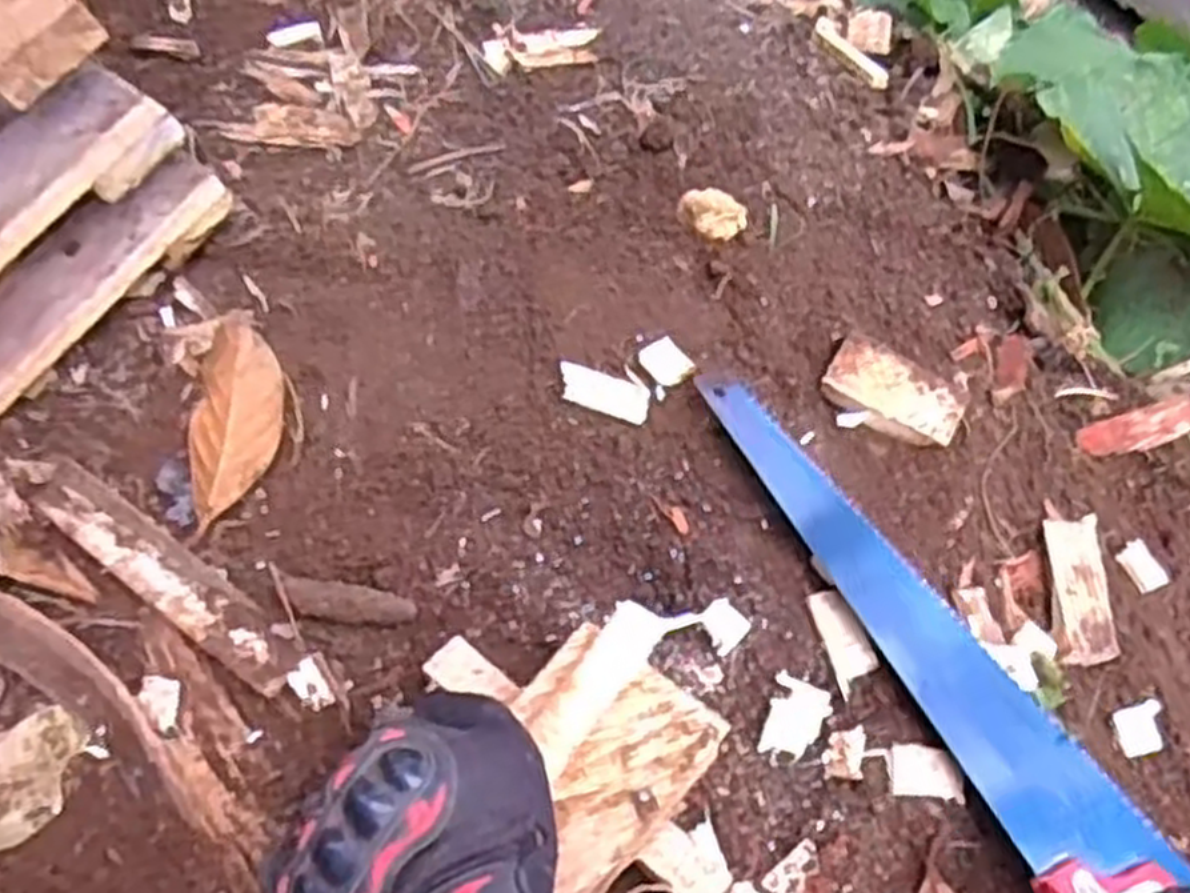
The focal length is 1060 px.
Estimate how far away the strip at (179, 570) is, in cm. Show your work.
Edge pixels: (44, 462), (295, 668)
Real size ~ 18.2 cm
Size in the image = sqrt((295 - 44)**2 + (668 - 462)**2) = 325 px
Depth = focal length * real size / size in the image = 1060 * 18.2 / 325 = 59.4 cm
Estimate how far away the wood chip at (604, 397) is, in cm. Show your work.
Edge pixels: (561, 378), (649, 408)
Real size ~ 5.9 cm
Size in the image = sqrt((649 - 561)**2 + (408 - 378)**2) = 93 px
Depth = focal length * real size / size in the image = 1060 * 5.9 / 93 = 67.2 cm
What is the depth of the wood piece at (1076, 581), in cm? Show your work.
Edge pixels: (1064, 519), (1091, 666)
Real size ~ 9.1 cm
Size in the image = sqrt((1091 - 1064)**2 + (666 - 519)**2) = 149 px
Depth = focal length * real size / size in the image = 1060 * 9.1 / 149 = 64.7 cm
